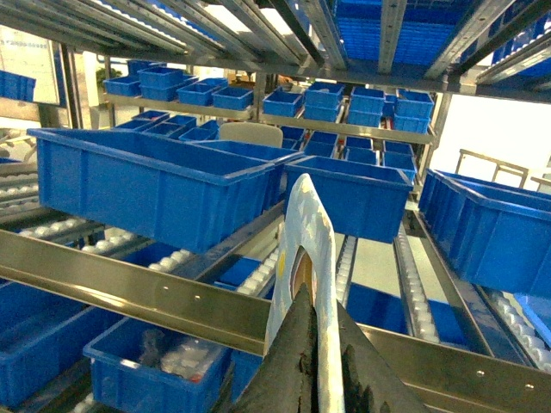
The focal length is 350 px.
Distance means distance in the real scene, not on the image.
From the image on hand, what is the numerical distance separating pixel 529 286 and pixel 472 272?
0.371 feet

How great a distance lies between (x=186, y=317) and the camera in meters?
0.560

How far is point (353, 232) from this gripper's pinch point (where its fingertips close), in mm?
850

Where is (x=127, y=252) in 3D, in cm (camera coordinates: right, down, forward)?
(-32.5, 8.5, 73.0)

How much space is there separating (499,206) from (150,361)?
3.446 feet

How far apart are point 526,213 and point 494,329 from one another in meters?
0.230

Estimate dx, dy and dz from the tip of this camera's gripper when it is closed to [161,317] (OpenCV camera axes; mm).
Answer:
(-207, 151, 468)

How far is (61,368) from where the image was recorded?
101.6cm

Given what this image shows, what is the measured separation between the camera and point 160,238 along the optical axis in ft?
2.328

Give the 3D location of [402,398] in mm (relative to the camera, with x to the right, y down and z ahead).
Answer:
(22, 33, 61)

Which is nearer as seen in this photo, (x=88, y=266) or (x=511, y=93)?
(x=88, y=266)

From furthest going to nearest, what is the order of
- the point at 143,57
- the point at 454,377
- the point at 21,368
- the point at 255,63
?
the point at 143,57 > the point at 255,63 > the point at 21,368 > the point at 454,377

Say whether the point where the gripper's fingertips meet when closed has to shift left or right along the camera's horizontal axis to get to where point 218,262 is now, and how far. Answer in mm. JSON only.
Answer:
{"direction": "left", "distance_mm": 130}

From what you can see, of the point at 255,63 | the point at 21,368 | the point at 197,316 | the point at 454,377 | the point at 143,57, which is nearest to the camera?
the point at 454,377

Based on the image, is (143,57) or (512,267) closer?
(512,267)

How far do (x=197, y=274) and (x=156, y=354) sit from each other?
2.107 feet

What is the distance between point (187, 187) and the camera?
657 mm

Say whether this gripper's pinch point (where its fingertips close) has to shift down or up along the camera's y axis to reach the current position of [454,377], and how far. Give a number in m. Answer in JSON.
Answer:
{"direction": "down", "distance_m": 0.206}

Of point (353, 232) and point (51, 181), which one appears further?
point (353, 232)

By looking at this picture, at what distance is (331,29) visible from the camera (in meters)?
0.776

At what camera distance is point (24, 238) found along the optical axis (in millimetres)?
618

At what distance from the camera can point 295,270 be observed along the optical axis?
0.410ft

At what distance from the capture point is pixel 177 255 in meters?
0.682

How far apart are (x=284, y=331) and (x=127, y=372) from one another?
99.9 cm

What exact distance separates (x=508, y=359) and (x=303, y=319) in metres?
0.555

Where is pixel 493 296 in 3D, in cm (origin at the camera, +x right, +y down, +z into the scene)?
(42.1, 16.5, 66.9)

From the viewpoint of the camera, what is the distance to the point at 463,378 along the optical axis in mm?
466
